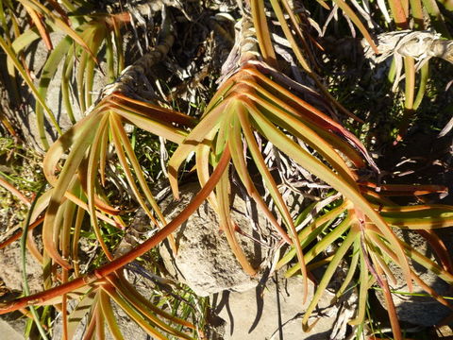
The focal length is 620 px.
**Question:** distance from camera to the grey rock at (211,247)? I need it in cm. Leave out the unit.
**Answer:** 92.1

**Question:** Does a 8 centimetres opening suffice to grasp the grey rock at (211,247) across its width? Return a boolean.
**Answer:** false

